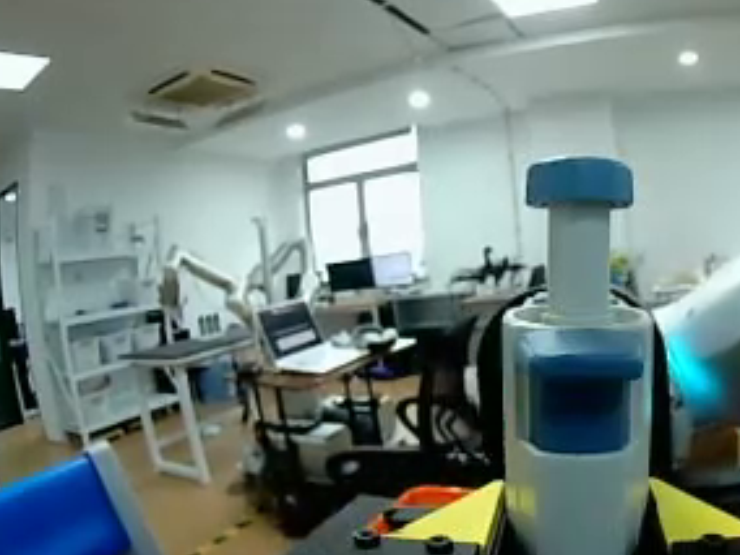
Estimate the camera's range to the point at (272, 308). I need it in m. 2.366 m.
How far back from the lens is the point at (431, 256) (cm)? 582.7 cm.
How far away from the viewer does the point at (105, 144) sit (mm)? 4642 mm.
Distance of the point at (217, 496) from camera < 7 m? Yes.
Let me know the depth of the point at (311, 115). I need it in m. 5.078 m.
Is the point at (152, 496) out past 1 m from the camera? Yes.
